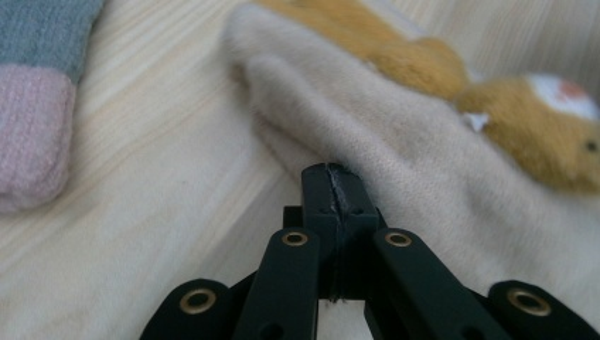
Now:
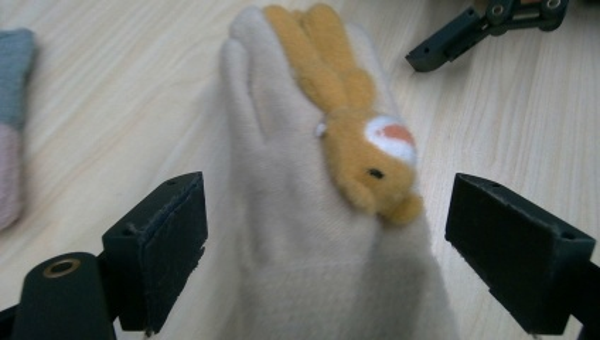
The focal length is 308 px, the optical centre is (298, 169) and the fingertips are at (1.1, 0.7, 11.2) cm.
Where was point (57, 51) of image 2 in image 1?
[130, 2]
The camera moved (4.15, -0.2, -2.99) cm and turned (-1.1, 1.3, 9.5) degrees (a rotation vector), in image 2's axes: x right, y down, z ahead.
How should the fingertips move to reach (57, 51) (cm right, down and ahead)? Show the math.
In image 1: (130, 2)
Lens distortion: small
Without the rotation = (130, 2) rotated by (1.1, -1.3, -9.5) degrees = (93, 23)
Shift in x = 93 - 57 = 36 px
Pixels from centre = 93 - 298 = -205 px
Depth = (focal length * move right - pixels from centre * move ahead) / shift = (308 * 4.15 - (-205) * (-2.99)) / 36 = (1278.2 - 612.95) / 36 = 665.25 / 36 = 18.5 cm
Right of the camera ≈ -14.7 cm
Down from the camera ≈ -7.2 cm
From the fingertips = (right, down, depth) - fingertips = (-14.7, -7.2, 18.5) - (1.1, 0.7, 11.2) = (-15.8, -7.9, 7.3) cm
Would closing now pinch that exact spot? no
